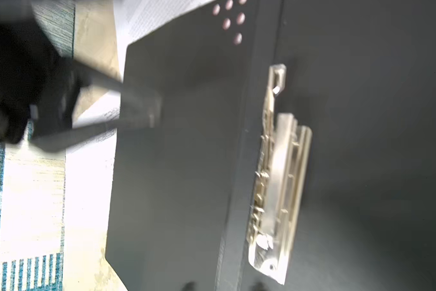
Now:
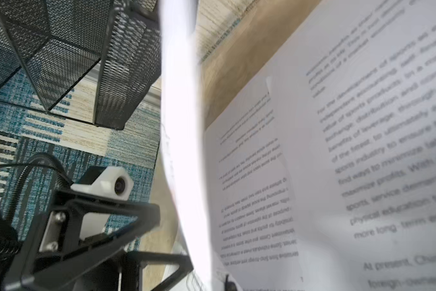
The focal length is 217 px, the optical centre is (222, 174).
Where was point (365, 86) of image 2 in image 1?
out of view
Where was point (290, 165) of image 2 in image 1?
out of view
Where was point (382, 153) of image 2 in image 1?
out of view
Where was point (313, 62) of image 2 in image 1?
out of view
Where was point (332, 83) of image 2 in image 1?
out of view
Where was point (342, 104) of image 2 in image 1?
out of view
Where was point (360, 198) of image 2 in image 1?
out of view
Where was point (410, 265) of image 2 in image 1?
out of view
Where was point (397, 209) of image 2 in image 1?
out of view
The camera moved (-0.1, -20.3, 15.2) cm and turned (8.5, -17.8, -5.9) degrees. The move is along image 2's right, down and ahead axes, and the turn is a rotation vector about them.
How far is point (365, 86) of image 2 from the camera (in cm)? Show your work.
In image 1: out of view, so can't triangulate
Estimated depth ≈ 11.4 cm
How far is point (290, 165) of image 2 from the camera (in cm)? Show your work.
In image 1: out of view, so can't triangulate
Estimated depth ≈ 14.6 cm
